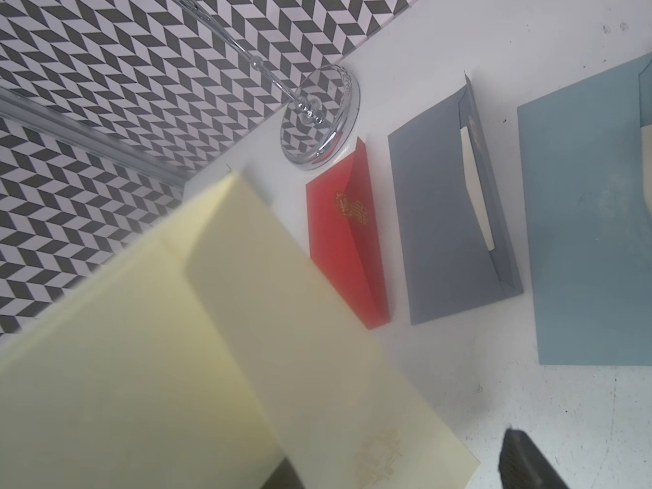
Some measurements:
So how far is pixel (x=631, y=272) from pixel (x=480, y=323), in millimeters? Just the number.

113

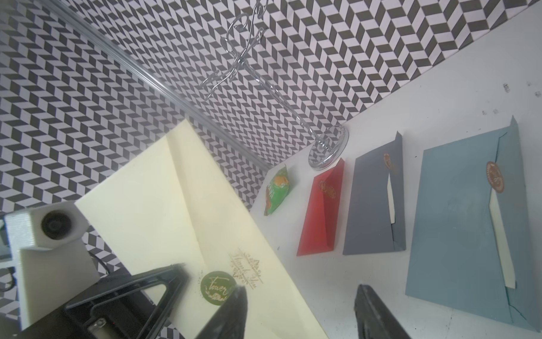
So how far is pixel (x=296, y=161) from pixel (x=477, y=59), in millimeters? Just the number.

497

